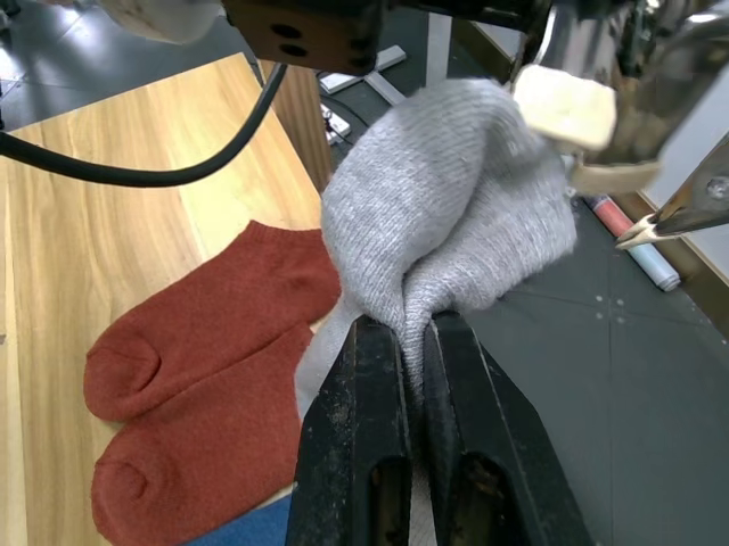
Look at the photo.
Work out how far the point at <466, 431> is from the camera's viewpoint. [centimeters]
6.1 centimeters.
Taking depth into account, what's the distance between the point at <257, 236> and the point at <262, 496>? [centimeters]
18.6 centimeters.
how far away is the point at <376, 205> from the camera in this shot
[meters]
0.082 meters.
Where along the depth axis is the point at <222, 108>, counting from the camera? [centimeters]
44.9 centimeters.
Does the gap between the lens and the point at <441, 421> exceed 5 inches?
No.
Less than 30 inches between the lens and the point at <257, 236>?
Yes.
